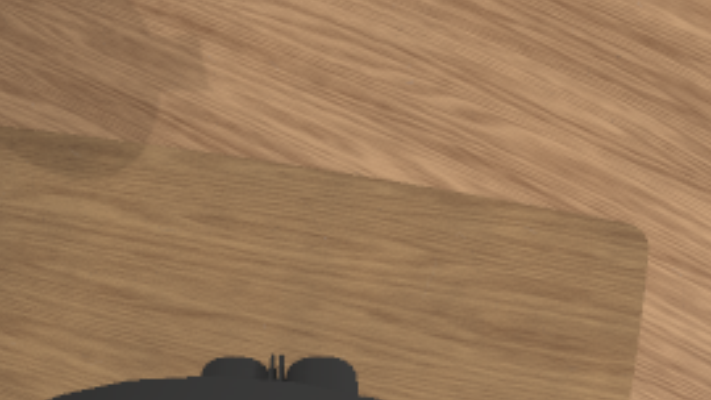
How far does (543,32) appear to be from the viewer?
28.7 centimetres

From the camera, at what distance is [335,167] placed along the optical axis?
0.904 ft

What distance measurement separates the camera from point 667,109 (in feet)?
0.888

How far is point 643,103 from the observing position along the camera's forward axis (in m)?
0.272

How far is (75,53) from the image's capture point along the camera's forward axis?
0.308 metres

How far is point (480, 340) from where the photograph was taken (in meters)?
0.247

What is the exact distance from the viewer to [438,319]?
0.823 feet

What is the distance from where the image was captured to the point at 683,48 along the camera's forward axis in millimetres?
279

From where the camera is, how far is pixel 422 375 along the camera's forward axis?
0.245 meters
